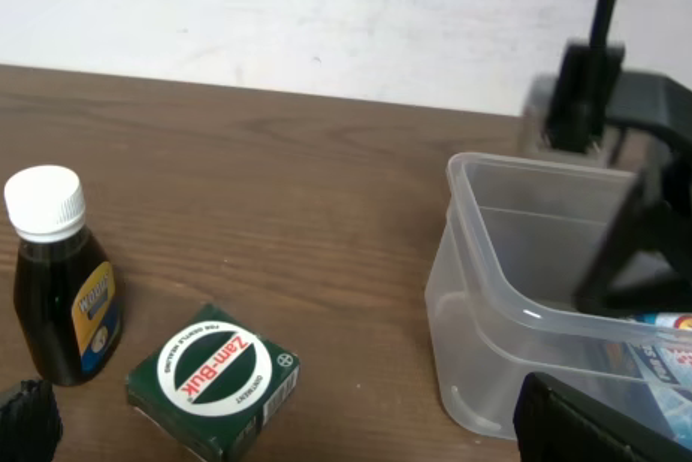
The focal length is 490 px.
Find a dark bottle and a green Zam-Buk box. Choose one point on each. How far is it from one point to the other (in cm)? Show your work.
Dark bottle: pixel (63, 298), depth: about 21.7 cm
Green Zam-Buk box: pixel (215, 380), depth: about 23.3 cm
Difference in the image plane: about 7.8 cm
Depth difference = 23.3 - 21.7 = 1.6 cm
Total distance = sqrt(difference in the image plane^2 + depth difference^2) = sqrt(7.8^2 + 1.6^2) = 8.0 cm
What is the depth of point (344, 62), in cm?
55.8
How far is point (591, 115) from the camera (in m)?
0.190
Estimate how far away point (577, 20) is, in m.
0.515
